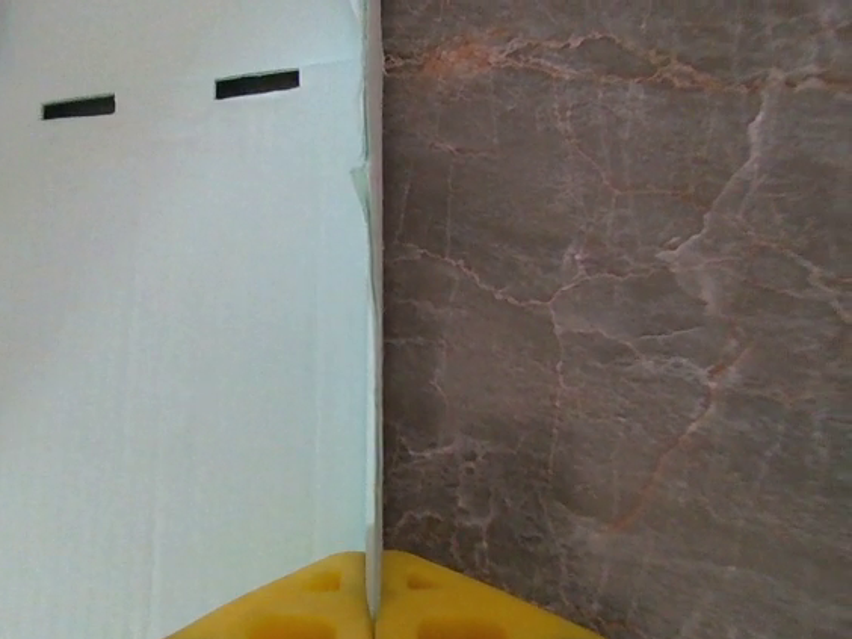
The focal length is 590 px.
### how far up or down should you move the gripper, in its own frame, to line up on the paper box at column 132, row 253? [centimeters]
Move the gripper 3.6 centimeters up.

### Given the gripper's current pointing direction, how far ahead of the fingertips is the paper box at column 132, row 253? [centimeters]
It's 5.9 centimeters.

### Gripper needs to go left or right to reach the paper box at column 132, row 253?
For the paper box at column 132, row 253, it's left.

